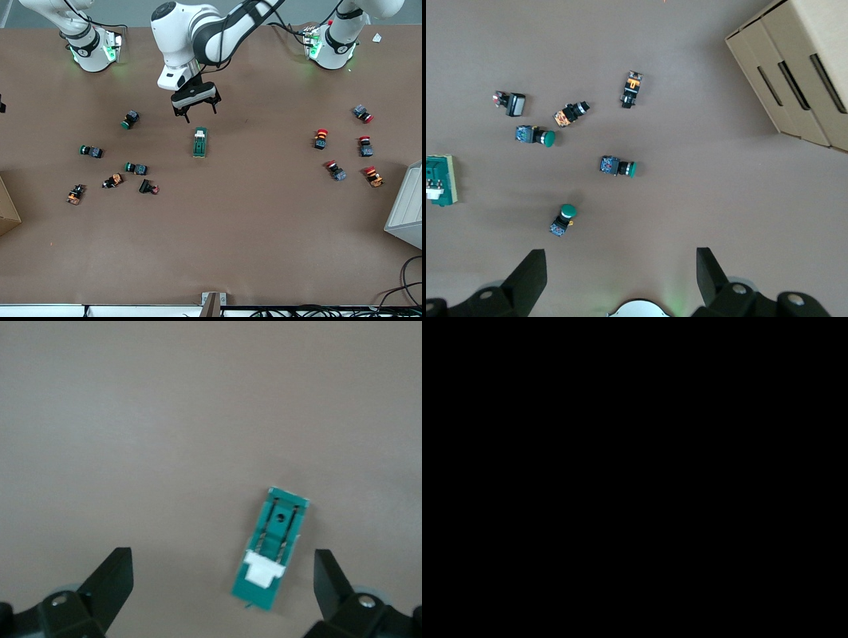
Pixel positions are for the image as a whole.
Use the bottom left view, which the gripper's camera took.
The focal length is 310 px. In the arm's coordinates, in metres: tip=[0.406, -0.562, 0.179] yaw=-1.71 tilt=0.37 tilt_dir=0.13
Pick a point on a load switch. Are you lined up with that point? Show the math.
Load switch: pixel (271, 561)
Spot straight below the gripper: (248, 551)
Gap right in the picture ~ 0.022 m
Gap up in the picture ~ -0.011 m
Picture right, in the arm's axes = (cos(yaw), sin(yaw)) = (cos(-1.71), sin(-1.71)) = (-0.139, -0.990)
Picture up, in the arm's axes = (-sin(yaw), cos(yaw)) = (0.990, -0.139)
Move = gap right * picture right + gap up * picture up = 0.022 * (-0.139, -0.990) + (-0.011) * (0.990, -0.139) = (-0.014, -0.020) m
New position = tip + move = (0.406, -0.562) + (-0.014, -0.020) = (0.392, -0.582) m
Length of the move = sqrt((-0.014)**2 + (-0.020)**2) = 0.024 m
Lined up (within 0.02 m)? 0.024 >= 0.02, so no
